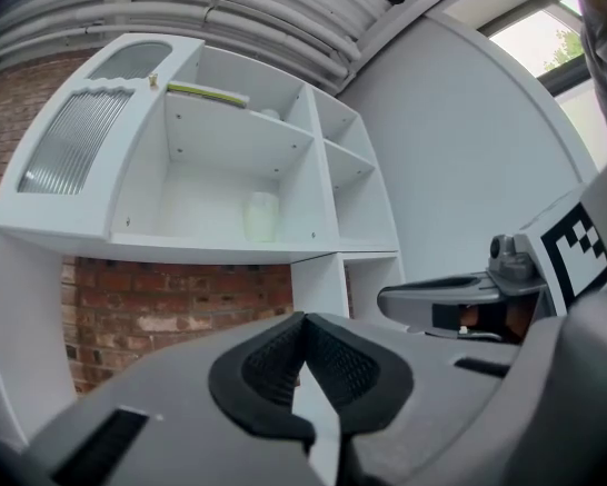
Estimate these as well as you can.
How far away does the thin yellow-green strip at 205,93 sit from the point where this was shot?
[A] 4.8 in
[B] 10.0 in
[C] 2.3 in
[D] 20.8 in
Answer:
[B]
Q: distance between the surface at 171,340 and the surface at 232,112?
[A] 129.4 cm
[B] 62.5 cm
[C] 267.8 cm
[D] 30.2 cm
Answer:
[B]
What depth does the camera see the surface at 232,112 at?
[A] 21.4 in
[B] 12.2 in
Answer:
[B]
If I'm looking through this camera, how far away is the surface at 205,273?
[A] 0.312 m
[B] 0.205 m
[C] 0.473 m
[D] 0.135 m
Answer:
[C]
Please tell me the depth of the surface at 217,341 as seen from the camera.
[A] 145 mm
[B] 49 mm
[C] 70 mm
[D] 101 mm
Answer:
[C]
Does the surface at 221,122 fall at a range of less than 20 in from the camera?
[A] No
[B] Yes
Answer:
[B]
